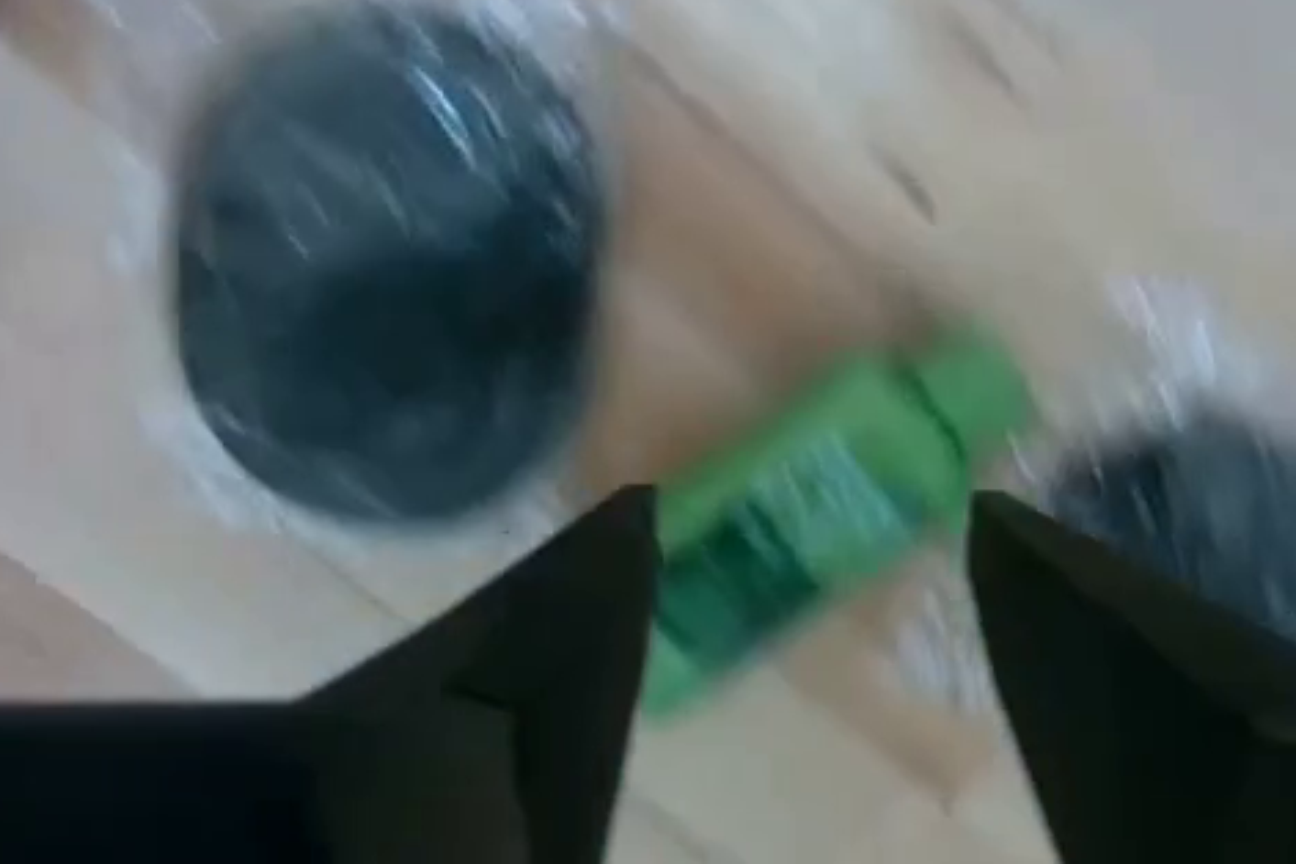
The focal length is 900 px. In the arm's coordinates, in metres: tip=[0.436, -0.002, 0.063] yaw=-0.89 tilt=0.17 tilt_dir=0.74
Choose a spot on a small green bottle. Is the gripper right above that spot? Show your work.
Small green bottle: at (804, 507)
Going straight down, the gripper lands at: (792, 429)
Gap right in the picture ≈ 0.002 m
Gap up in the picture ≈ -0.013 m
Picture right, in the arm's axes = (cos(yaw), sin(yaw)) = (cos(-0.89), sin(-0.89)) = (0.629, -0.777)
Picture up, in the arm's axes = (-sin(yaw), cos(yaw)) = (0.777, 0.629)
Move = gap right × picture right + gap up × picture up = 0.002 × (0.629, -0.777) + (-0.013) × (0.777, 0.629) = (-0.009, -0.010) m
New position = tip + move = (0.436, -0.002) + (-0.009, -0.010) = (0.427, -0.012) m
Length of the move = √((-0.009)² + (-0.010)²) = 0.013 m
Lined up (within 0.02 m)? 0.013 < 0.02, so yes
